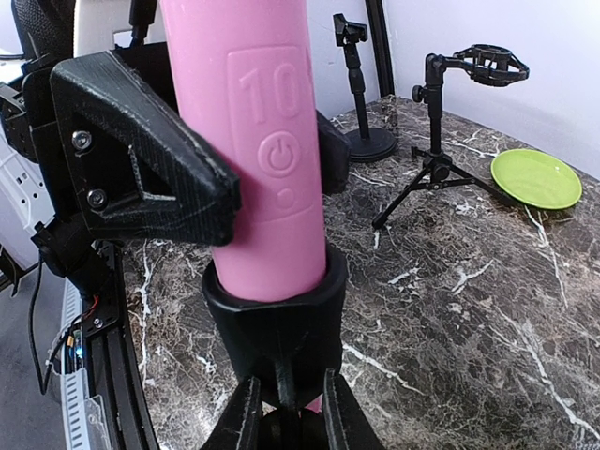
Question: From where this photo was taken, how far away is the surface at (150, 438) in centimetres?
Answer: 25.5

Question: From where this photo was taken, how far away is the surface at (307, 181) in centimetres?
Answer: 7.4

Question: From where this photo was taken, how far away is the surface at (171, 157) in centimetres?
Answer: 6.3

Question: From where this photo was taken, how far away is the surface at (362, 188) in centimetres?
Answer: 47.7

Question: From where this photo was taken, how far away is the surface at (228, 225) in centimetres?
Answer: 6.4

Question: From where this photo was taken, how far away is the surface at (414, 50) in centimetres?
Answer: 63.0

